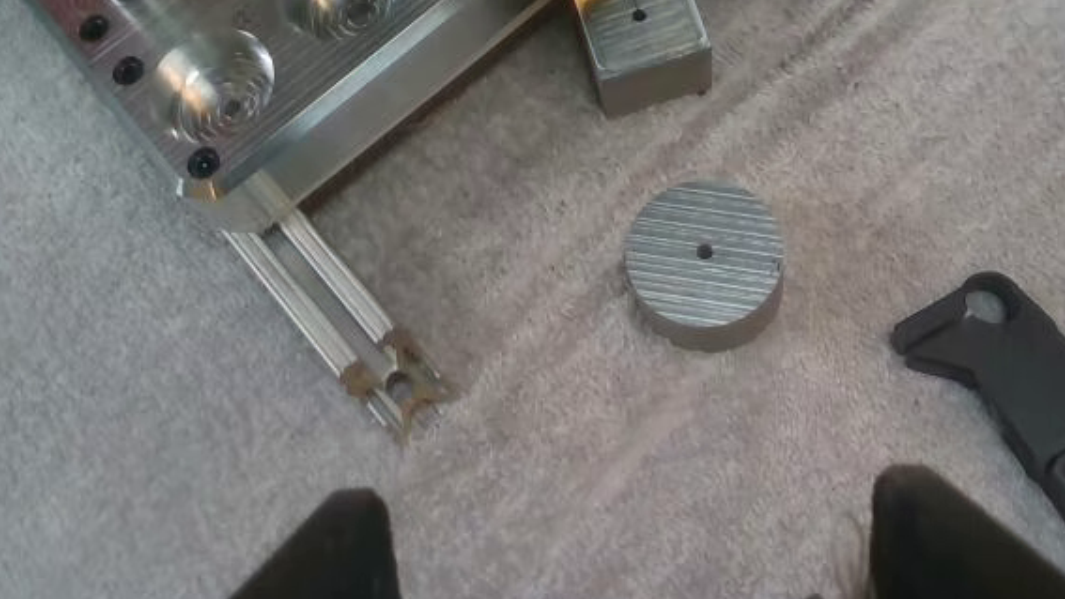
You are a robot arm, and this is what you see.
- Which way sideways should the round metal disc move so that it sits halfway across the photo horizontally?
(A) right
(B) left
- B
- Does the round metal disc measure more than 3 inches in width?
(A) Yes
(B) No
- B
